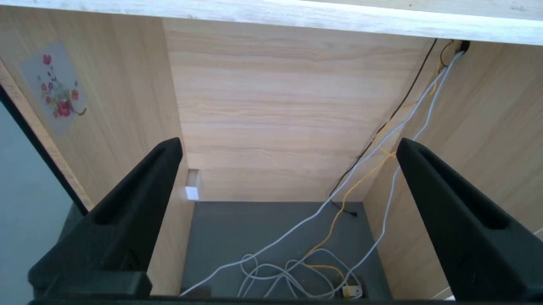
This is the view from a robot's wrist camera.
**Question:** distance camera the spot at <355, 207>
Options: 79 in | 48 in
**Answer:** 48 in

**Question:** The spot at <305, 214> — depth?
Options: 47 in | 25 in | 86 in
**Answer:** 47 in

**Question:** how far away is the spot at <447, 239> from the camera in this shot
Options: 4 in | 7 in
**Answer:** 4 in

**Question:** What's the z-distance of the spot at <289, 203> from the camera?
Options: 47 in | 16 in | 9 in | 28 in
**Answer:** 47 in

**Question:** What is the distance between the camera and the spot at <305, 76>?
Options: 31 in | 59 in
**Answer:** 31 in

